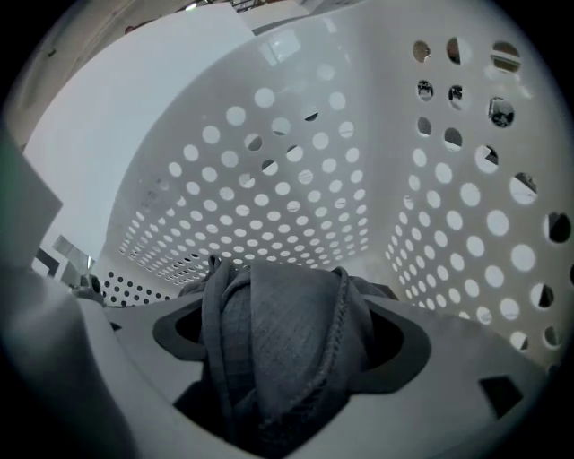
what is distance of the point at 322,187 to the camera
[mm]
approximately 86 millimetres
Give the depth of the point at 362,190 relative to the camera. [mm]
approximately 90 millimetres
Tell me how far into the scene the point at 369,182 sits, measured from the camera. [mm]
approximately 85 millimetres
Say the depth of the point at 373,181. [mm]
approximately 84 millimetres
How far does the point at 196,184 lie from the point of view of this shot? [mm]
approximately 74 millimetres
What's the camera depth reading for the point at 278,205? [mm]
approximately 93 millimetres
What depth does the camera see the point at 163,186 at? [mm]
approximately 70 millimetres
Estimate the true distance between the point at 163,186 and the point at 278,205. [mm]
approximately 80 millimetres
